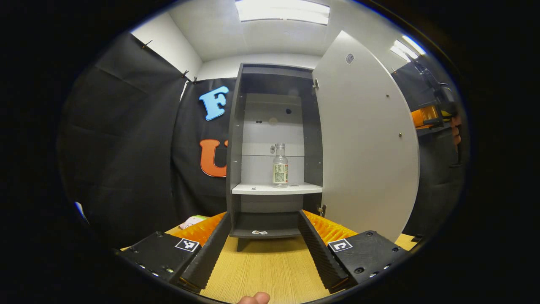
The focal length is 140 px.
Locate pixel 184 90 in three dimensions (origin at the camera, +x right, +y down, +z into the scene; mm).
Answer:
(-747, -628, 888)

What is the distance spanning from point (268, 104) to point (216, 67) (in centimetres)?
146.4

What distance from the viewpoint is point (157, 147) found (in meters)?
0.68

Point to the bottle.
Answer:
(280, 165)

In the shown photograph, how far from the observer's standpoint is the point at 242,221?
51.3cm

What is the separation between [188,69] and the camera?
1.21 metres

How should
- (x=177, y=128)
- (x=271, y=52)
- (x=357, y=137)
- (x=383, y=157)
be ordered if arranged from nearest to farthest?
(x=383, y=157) < (x=357, y=137) < (x=177, y=128) < (x=271, y=52)

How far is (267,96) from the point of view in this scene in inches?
29.99

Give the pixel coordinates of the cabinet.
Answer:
(274, 147)

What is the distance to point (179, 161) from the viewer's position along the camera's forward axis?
2.721ft

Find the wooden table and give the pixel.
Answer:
(265, 270)

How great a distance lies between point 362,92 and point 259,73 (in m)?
0.43

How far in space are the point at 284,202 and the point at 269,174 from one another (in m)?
0.18

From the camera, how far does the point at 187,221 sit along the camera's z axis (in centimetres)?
48.5

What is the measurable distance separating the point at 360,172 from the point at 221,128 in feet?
2.93

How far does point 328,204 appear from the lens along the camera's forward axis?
38.7 cm

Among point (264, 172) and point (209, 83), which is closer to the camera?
point (264, 172)

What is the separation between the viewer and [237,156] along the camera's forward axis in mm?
532

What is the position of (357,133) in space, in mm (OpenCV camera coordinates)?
(217, -57, 278)

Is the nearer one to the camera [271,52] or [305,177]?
[305,177]
